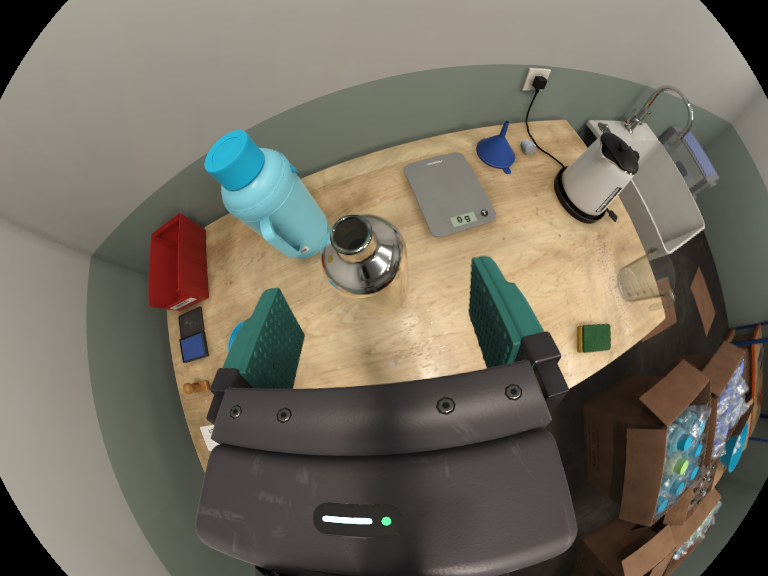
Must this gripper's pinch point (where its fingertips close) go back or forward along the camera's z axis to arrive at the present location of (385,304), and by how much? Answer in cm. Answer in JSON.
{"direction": "forward", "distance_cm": 27.1}

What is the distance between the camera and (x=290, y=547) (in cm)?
3.3

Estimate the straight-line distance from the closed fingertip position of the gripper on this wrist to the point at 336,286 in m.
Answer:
0.193

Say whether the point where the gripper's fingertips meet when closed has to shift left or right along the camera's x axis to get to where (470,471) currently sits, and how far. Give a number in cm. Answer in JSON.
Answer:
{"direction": "right", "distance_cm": 2.1}

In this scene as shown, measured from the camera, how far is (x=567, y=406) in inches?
46.82

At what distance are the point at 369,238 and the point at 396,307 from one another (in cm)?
24.5

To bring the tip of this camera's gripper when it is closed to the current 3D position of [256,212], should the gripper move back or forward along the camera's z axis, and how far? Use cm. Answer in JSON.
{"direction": "forward", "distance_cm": 23.4}

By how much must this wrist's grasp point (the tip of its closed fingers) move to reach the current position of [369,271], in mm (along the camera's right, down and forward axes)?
(-14, -26, 166)

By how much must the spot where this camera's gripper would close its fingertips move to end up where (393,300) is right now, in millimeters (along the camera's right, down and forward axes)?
(18, 13, 275)

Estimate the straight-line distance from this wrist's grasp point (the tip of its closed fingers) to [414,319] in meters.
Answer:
0.421

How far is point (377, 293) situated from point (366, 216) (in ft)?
0.324

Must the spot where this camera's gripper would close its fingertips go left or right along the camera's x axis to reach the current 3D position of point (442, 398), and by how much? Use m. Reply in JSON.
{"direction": "right", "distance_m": 0.018}

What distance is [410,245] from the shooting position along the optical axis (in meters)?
0.577

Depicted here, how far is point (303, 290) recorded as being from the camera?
58.3 centimetres

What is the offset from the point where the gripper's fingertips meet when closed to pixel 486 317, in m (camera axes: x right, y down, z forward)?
(0.046, 0.005, -0.030)

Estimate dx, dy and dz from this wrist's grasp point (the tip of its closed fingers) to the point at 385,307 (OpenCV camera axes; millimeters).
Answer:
(6, 26, 299)

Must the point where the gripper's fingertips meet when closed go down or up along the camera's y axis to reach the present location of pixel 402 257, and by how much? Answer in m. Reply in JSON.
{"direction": "up", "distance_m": 0.044}

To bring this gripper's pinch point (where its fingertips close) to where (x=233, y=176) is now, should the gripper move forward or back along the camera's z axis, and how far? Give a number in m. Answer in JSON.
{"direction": "forward", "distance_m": 0.172}

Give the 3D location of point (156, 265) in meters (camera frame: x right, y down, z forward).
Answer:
(-0.675, -0.067, 0.553)

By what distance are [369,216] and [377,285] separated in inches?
3.53
